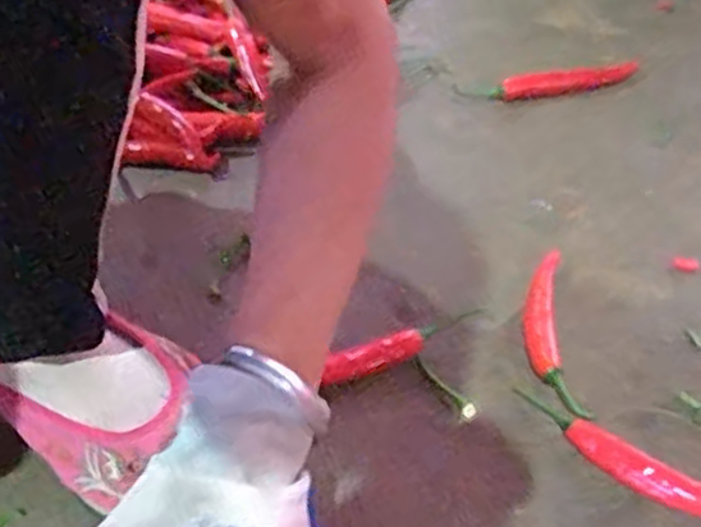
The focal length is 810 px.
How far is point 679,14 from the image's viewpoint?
807 millimetres

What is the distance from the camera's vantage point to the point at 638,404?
445mm

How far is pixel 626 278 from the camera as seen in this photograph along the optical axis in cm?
53.0

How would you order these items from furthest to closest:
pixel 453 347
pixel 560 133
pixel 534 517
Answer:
pixel 560 133 → pixel 453 347 → pixel 534 517

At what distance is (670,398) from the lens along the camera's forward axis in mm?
446

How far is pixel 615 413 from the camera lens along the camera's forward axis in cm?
43.9

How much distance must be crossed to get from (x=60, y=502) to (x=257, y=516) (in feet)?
0.56

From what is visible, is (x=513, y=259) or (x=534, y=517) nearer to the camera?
(x=534, y=517)

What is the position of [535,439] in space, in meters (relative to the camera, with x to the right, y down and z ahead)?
(0.104, 0.099, 0.441)

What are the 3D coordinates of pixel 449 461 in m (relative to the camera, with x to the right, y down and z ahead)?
(0.055, 0.110, 0.438)

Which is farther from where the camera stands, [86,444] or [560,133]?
[560,133]

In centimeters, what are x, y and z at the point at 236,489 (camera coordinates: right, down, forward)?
(-4.5, 8.9, 31.2)

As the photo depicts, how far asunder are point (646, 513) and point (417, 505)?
0.385 ft

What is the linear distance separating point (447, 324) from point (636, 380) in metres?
0.12

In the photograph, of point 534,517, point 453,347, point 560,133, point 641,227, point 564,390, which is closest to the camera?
point 534,517

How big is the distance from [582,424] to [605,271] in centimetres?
14.2

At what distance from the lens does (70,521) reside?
0.42 m

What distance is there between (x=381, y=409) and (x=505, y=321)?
0.10 meters

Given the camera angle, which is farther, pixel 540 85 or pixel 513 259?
pixel 540 85

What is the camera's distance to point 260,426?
0.33 m

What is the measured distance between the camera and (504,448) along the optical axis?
440 millimetres

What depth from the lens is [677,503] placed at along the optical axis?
392 millimetres

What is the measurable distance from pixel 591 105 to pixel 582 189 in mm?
118
